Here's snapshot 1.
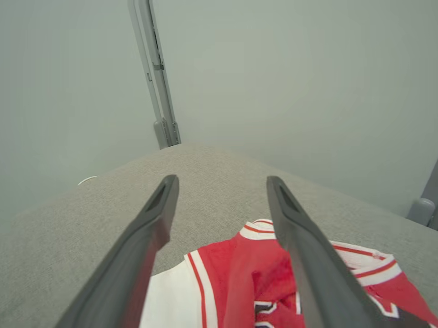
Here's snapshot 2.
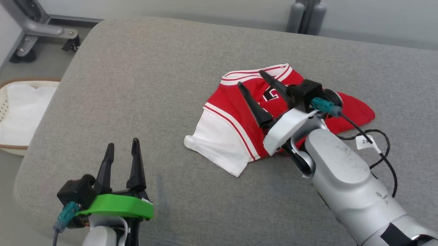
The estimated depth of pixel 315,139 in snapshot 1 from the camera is sixty-two centimetres.
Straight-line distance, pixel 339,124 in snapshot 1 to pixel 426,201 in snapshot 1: twenty-five centimetres.
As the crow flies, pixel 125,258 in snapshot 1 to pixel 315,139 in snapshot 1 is sixty-three centimetres.
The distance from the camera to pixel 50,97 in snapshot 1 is seventy-two centimetres.
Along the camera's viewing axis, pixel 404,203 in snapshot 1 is fifty-two centimetres out.
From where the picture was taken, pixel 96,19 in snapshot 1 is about seventy-four centimetres away.
